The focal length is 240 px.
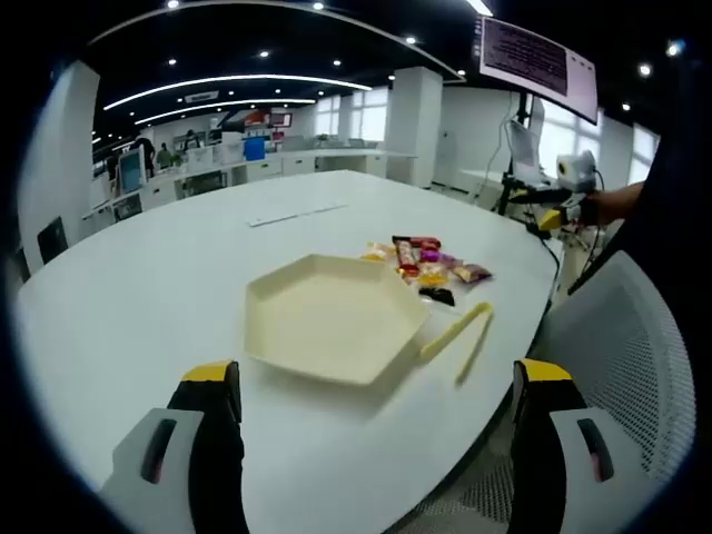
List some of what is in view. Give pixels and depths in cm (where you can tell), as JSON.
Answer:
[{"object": "grey mesh chair", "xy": [623, 356]}, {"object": "cream hexagonal container", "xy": [334, 317], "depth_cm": 27.6}, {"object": "paper strip", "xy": [295, 214], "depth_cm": 60.0}, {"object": "white table", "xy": [145, 289]}]

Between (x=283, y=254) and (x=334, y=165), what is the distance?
3.346 meters

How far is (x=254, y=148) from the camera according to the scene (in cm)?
207.1

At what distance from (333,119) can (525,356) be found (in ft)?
22.340

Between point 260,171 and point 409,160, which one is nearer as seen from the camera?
point 260,171

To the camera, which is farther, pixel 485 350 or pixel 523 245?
pixel 523 245

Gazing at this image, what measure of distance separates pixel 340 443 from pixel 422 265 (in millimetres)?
301

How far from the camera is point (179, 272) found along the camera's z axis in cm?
32.6

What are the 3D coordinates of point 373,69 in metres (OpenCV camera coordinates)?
(0.039, -4.398, 3.945)

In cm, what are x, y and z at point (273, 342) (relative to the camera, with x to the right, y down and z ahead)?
(-10.6, 8.3, 23.0)

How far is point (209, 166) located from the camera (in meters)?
1.781

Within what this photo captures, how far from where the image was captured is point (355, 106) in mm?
5200

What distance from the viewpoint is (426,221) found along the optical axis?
61.6cm

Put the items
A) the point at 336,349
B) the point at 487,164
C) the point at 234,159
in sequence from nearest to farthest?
the point at 336,349, the point at 234,159, the point at 487,164

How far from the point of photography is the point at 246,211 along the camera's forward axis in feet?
2.018

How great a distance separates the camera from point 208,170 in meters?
1.742

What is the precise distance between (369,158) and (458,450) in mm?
3344

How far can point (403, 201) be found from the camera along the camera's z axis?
30.33 inches
